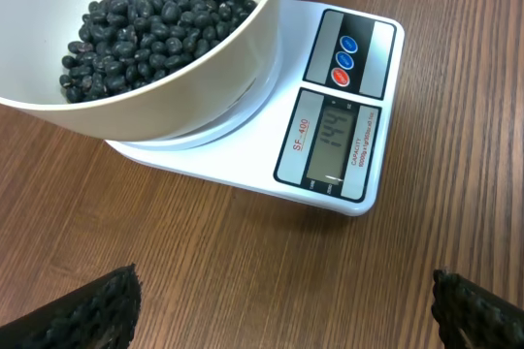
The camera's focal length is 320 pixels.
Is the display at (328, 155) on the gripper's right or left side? right
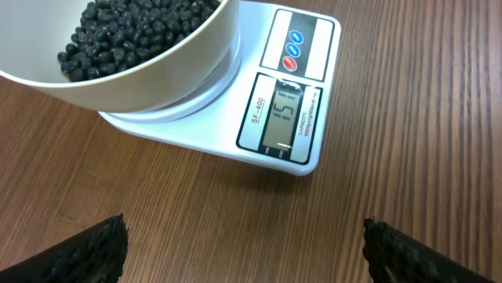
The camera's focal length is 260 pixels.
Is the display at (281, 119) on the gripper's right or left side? right
